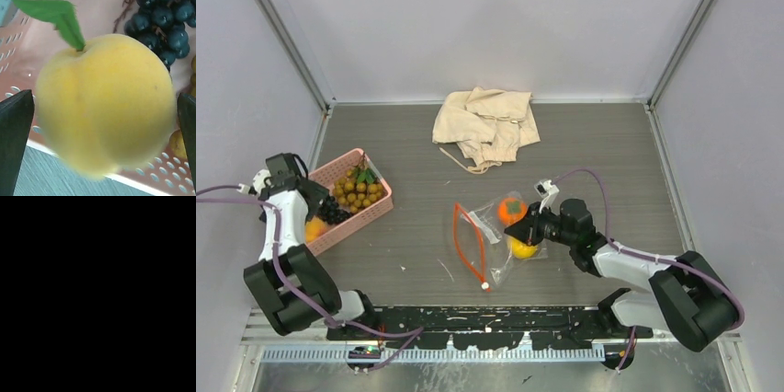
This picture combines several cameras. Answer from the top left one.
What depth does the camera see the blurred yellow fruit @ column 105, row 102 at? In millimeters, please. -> Estimated at 118 mm.
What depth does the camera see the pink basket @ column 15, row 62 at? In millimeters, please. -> Estimated at 226 mm.
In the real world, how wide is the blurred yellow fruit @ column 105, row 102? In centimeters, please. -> roughly 7.6 cm
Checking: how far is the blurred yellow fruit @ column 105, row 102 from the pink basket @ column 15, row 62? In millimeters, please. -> Approximately 139 mm.
